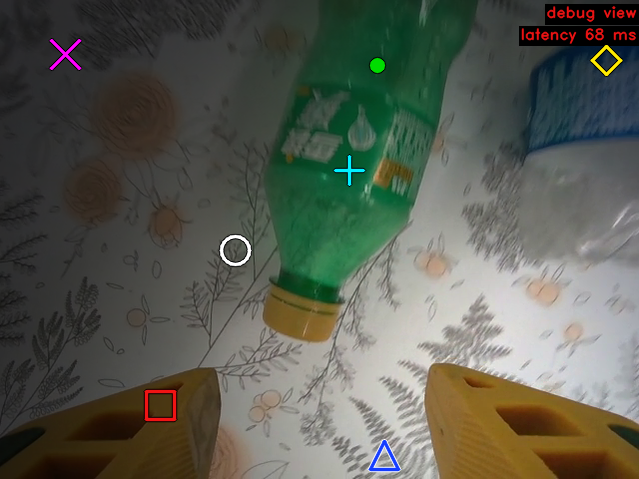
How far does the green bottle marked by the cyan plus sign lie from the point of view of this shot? 5.2 in.
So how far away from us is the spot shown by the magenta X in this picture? 7.3 in.
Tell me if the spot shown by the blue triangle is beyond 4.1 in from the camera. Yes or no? Yes.
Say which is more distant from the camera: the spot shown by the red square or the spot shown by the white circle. The spot shown by the white circle.
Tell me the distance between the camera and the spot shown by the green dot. 5.4 in.
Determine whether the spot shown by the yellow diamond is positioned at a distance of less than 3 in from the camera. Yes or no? No.
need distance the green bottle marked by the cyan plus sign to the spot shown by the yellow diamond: 4.3 in.
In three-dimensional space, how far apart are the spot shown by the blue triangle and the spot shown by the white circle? 5.0 in.
